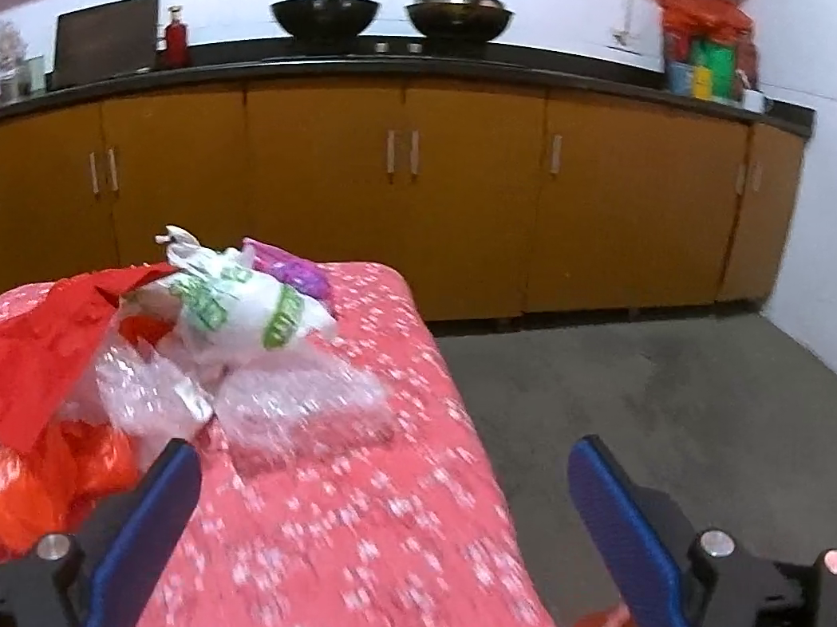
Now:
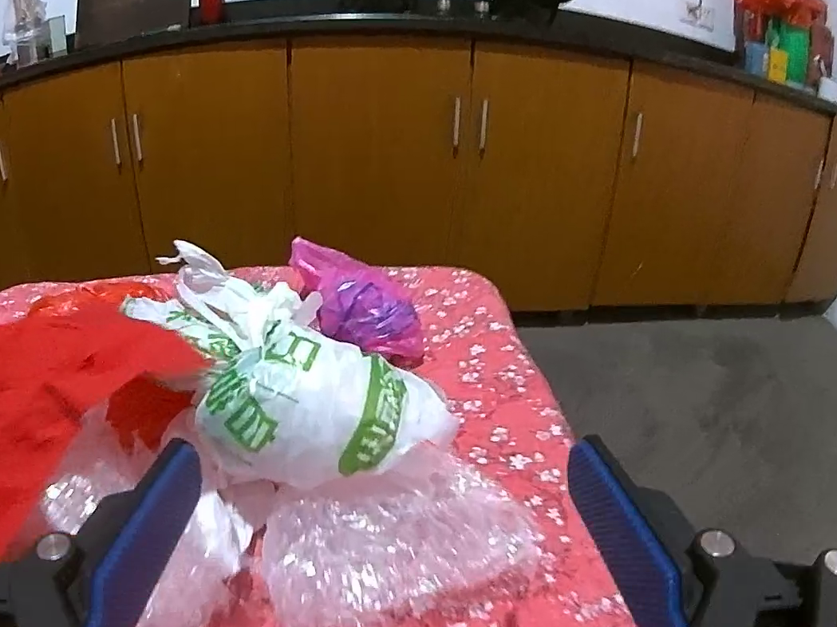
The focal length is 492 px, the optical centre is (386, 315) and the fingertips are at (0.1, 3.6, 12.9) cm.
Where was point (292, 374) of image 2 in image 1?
[236, 285]
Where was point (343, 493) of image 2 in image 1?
[267, 364]
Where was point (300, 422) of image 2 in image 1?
[240, 311]
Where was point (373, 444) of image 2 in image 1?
[282, 328]
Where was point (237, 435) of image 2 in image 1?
[204, 321]
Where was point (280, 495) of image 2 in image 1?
[230, 370]
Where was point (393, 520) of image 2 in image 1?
[297, 381]
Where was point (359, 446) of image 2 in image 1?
[274, 328]
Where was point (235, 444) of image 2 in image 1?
[203, 327]
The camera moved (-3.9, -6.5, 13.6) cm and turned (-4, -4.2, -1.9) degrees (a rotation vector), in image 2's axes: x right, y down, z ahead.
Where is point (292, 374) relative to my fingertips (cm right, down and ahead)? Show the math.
In image 1: (236, 285)
Lens distortion: small
Corrected for the turn = (236, 285) rotated by (4, 4.2, 1.9) degrees = (275, 247)
Parallax in y = 247 - 374 = -127 px
Pixels from centre = 247 - 315 = -68 px
Depth = (focal length * move down - pixels from centre * move ahead) / parallax = (492 * (-6.5) - (-68) * 13.6) / (-127) = (-3198 - (-924.8)) / (-127) = -2273.2 / (-127) = 17.9 cm
Right of the camera = (x - centre x) * depth / focal length = (292 - 386) * 17.9 / 492 = -3.4 cm
Down from the camera = (y - centre y) * depth / focal length = (374 - 315) * 17.9 / 492 = 2.1 cm
From the fingertips = (right, down, depth) - fingertips = (-3.4, 2.1, 17.9) - (0.1, 3.6, 12.9) = (-3.5, -1.5, 5.0) cm
Between the fingers? no
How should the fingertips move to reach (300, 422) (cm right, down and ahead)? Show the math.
In image 1: (240, 311)
Lens distortion: small
Corrected for the turn = (240, 311) rotated by (4, 4.2, 1.9) degrees = (279, 273)
Parallax in y = 273 - 422 = -149 px
Pixels from centre = 273 - 315 = -42 px
Depth = (focal length * move down - pixels from centre * move ahead) / parallax = (492 * (-6.5) - (-42) * 13.6) / (-149) = (-3198 - (-571.2)) / (-149) = -2626.8 / (-149) = 17.6 cm
Right of the camera ~ -3.2 cm
Down from the camera ~ 4.0 cm
From the fingertips = (right, down, depth) - fingertips = (-3.2, 4.0, 17.6) - (0.1, 3.6, 12.9) = (-3.3, 0.4, 4.7) cm
Between the fingers? no
